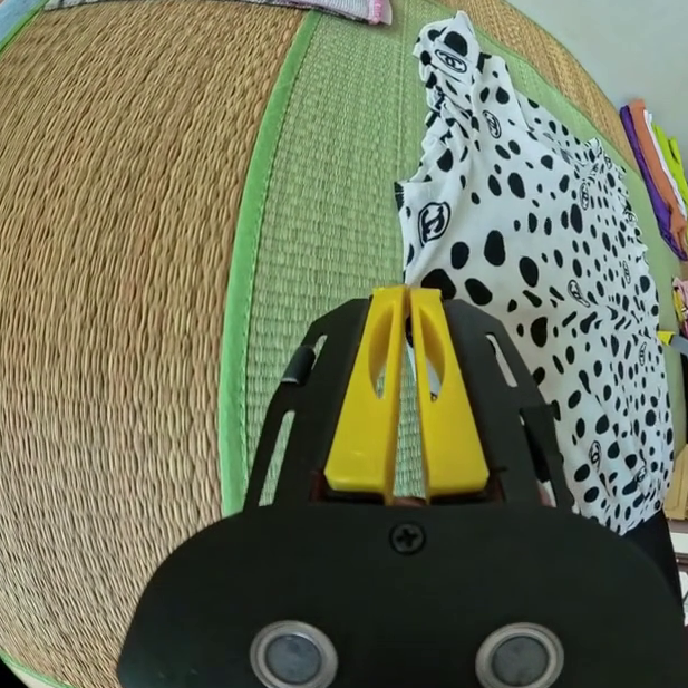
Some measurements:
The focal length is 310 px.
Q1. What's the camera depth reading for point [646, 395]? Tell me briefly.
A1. Around 48.3cm.

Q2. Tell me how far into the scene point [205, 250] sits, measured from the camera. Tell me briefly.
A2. 22.6cm from the camera.

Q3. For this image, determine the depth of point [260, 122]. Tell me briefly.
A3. 24.5cm, roughly.

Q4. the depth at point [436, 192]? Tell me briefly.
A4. That's 29.0cm.

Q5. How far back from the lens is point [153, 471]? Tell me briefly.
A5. About 19.9cm from the camera.

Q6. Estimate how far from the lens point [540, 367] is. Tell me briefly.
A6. About 34.0cm from the camera.

